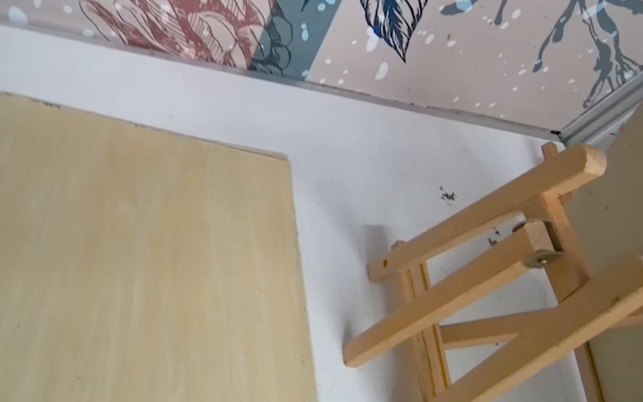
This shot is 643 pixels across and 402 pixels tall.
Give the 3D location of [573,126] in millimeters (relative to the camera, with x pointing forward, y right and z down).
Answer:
(920, 461, -133)

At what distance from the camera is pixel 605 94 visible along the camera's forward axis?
0.867 meters

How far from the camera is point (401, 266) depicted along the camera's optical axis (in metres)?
0.453

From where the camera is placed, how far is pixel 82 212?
14.56 inches

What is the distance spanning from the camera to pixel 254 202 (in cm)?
46.8

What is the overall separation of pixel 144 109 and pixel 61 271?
0.195 metres

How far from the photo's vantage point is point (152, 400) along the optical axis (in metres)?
0.330

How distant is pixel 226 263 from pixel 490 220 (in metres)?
0.223

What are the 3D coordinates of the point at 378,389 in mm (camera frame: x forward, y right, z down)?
(448, 50, 166)

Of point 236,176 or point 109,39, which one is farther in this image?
point 109,39

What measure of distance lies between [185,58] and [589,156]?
0.465 metres

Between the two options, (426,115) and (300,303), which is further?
(426,115)

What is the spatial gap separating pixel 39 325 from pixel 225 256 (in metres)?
0.161

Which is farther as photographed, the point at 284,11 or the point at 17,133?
the point at 284,11

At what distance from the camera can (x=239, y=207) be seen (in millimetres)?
455

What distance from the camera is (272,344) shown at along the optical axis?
401 millimetres

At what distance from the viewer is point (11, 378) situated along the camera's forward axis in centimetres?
29.4

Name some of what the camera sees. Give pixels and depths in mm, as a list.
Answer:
- wooden easel (574, 326): 276 mm
- flat boards (121, 280): 362 mm
